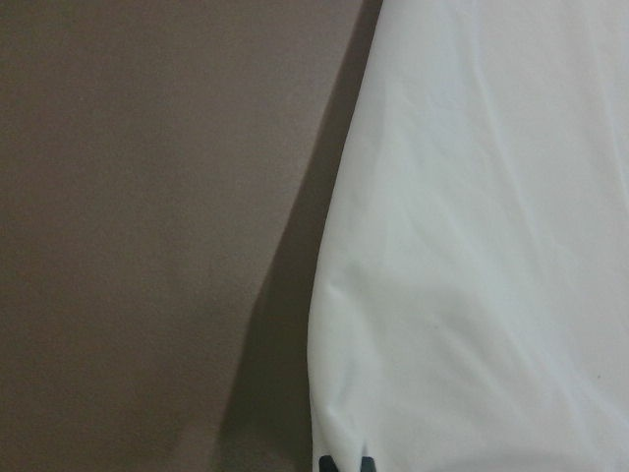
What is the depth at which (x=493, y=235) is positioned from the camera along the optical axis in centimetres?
22.6

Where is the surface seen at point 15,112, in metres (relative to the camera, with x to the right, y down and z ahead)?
(-0.089, -0.037, 0.135)

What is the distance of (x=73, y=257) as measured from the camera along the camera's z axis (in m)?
0.138

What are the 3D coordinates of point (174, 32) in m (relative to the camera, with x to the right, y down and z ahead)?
(-0.050, -0.073, 0.163)

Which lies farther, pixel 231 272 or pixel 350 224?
pixel 350 224

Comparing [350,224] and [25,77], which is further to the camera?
[350,224]

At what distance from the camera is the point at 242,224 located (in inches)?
6.54

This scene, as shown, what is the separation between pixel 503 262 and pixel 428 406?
3.26 inches

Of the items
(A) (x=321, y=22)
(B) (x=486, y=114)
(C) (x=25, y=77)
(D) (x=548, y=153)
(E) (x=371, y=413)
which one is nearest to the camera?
(C) (x=25, y=77)

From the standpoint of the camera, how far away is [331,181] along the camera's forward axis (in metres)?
0.187

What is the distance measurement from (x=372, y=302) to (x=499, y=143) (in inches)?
4.67

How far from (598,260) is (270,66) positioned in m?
0.221

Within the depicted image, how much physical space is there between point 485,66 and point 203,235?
17.7 centimetres

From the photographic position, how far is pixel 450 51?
229 mm

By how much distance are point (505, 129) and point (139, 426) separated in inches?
8.66

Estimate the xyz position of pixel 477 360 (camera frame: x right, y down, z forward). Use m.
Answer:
(0.073, 0.055, 0.207)

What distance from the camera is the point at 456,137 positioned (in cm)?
22.3

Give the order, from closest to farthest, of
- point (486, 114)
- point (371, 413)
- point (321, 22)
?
point (371, 413) → point (321, 22) → point (486, 114)

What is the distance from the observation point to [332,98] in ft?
0.634

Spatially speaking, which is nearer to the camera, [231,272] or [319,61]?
[231,272]

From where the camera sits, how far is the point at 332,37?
198mm

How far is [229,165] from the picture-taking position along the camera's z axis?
0.547ft

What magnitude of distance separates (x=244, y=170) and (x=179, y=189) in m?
0.025
